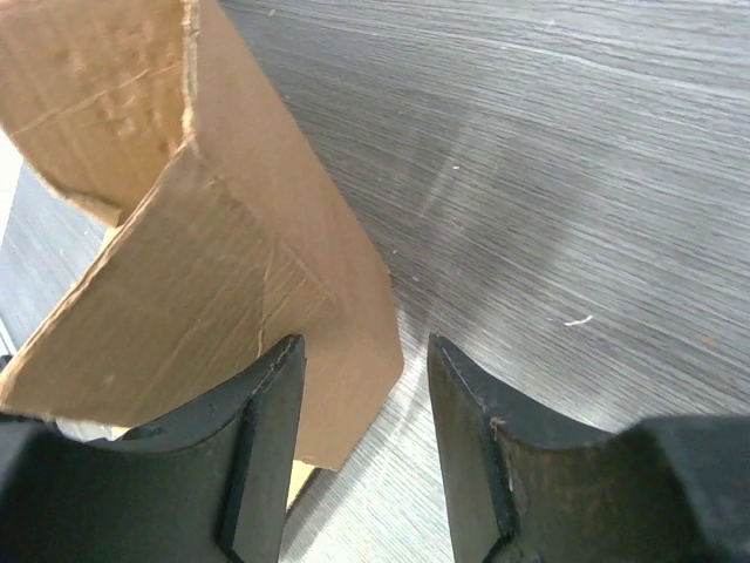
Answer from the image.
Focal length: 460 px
1. Which side would I find the paper box seen at column 219, row 184 on relative to my fingers, left or right?
left
2. How far from the camera would you say the paper box seen at column 219, row 184 is?
10 cm
